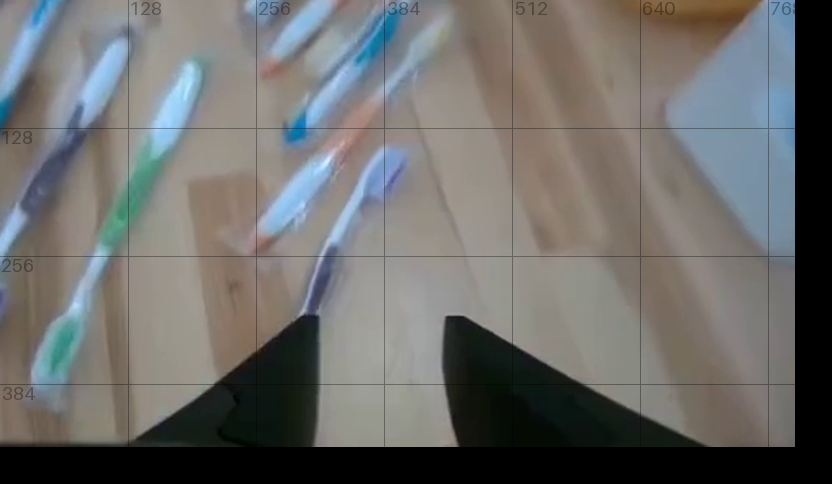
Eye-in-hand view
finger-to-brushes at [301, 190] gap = 6.5 in
